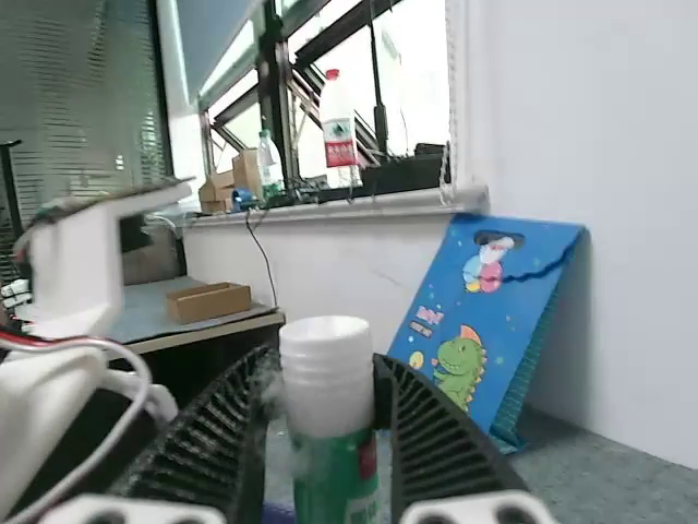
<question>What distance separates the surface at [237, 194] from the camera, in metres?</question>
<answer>1.482</answer>
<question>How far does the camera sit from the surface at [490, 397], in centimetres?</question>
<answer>48.5</answer>
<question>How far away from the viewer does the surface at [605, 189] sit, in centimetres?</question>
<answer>47.6</answer>
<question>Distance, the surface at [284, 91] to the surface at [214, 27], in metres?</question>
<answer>0.361</answer>
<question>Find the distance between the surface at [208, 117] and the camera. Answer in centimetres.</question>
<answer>230.1</answer>
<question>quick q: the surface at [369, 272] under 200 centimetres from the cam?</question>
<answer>yes</answer>
